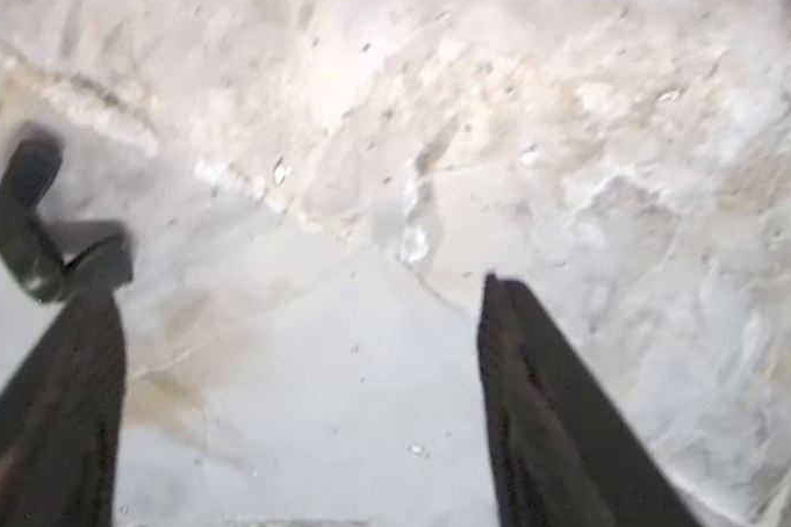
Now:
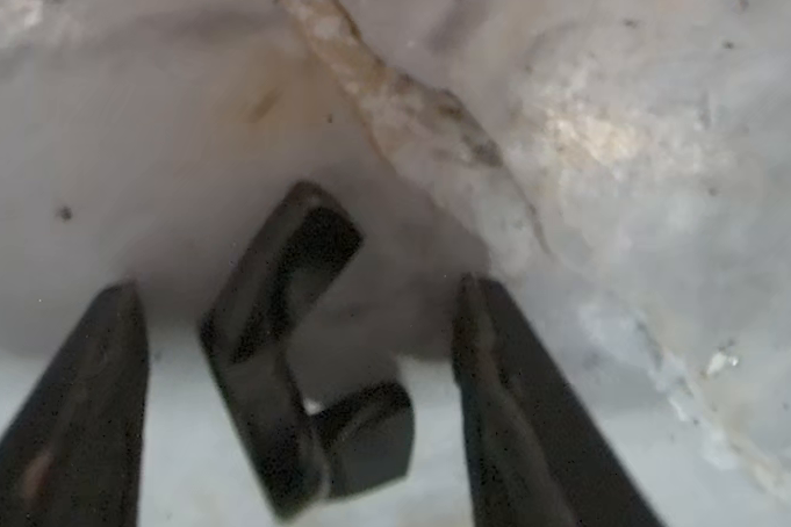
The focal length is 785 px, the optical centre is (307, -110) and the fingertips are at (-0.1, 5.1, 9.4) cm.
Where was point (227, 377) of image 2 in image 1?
[14, 247]
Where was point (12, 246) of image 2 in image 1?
out of view
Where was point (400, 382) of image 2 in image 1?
[121, 231]
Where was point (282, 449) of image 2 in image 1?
[27, 264]
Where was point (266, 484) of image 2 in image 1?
[23, 286]
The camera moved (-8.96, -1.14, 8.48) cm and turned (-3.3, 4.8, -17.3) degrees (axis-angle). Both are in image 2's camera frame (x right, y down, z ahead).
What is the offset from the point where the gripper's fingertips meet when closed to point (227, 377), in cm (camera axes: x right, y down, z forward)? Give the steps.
In image 1: (14, 247)
Lens distortion: small
Corrected for the turn = (14, 247) rotated by (3.3, -4.8, 17.3) degrees = (-145, 94)
Shift in x = -145 - 227 = -372 px
Pixels from centre = -145 - 307 = -452 px
Depth = (focal length * move right - pixels from centre * move ahead) / shift = (785 * (-8.96) - (-452) * 8.48) / (-372) = (-7033.6 - (-3832.96)) / (-372) = -3200.64 / (-372) = 8.6 cm
Right of the camera ~ -0.9 cm
Down from the camera ~ 5.0 cm
From the fingertips = (right, down, depth) - fingertips = (-0.9, 5.0, 8.6) - (-0.1, 5.1, 9.4) = (-0.8, -0.1, -0.8) cm
Between the fingers? yes
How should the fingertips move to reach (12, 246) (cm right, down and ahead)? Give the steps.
In image 1: out of view, so can't triangulate
Depth ~ 9.5 cm
Right of the camera ~ -3.6 cm
Down from the camera ~ 4.0 cm
From the fingertips = (right, down, depth) - fingertips = (-3.6, 4.0, 9.5) - (-0.1, 5.1, 9.4) = (-3.5, -1.1, 0.1) cm
Between the fingers? maybe
